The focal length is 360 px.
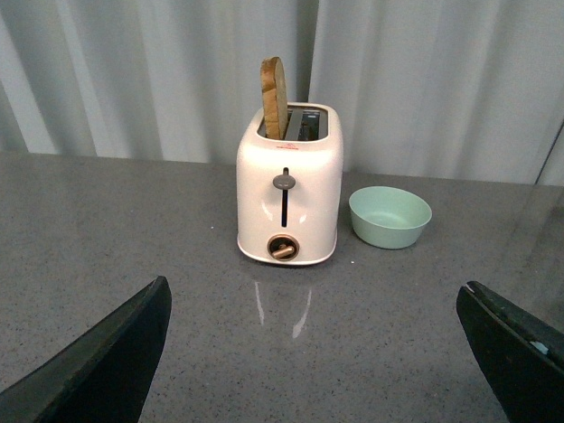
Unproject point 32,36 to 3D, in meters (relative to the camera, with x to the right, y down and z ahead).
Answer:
(-0.457, -0.320, 0.653)

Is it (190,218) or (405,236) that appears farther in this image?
(190,218)

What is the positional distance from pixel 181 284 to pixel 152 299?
0.376 m

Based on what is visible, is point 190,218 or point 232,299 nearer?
point 232,299

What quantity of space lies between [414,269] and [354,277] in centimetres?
8.5

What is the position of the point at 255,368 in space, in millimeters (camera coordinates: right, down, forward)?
(-26, 152, 347)

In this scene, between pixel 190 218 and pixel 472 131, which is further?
pixel 472 131

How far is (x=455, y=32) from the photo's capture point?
596mm

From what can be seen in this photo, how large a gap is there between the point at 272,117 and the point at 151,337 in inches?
15.10

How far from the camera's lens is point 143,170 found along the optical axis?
73.5 cm

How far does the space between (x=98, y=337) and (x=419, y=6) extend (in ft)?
2.176

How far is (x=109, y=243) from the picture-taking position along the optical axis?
20.29 inches

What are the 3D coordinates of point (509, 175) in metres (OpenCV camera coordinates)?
(0.457, -0.072, 0.724)

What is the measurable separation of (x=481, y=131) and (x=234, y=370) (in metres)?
0.620

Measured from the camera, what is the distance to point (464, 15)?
58.1 cm

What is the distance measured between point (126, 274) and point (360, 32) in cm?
52.4

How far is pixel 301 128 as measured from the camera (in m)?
0.484

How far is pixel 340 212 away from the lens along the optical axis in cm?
60.7

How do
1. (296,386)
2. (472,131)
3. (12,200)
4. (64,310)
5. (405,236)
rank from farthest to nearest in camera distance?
(472,131) → (12,200) → (405,236) → (64,310) → (296,386)

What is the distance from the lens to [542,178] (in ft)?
2.358

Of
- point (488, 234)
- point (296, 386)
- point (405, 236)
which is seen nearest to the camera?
point (296, 386)

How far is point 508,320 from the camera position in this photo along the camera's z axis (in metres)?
0.080

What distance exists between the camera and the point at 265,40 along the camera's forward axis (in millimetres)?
599
